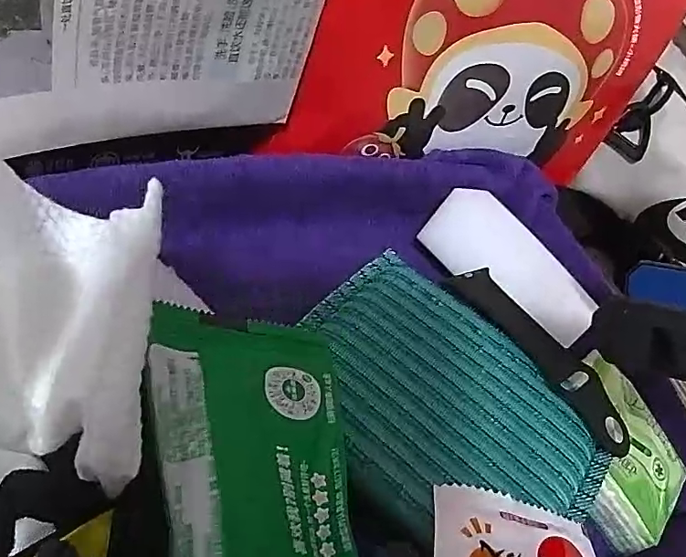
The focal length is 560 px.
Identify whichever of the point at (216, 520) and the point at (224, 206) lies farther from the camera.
the point at (224, 206)

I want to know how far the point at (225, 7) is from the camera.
168 millimetres

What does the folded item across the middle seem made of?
Soft fabric

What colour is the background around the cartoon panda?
Red

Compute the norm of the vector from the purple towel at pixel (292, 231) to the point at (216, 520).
134 millimetres

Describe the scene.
A cluttered pile of household items lies around a folded cloth, with small packets, a ribbed pad and a peeler- or knife-like item with a dark handle on top. A white fluffy cloth-like item is on the left, and a bright package with a cartoon panda is at the top. Part of a sheet with printed Chinese text shows in the upper left.

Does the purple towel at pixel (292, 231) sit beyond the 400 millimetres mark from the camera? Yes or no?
no

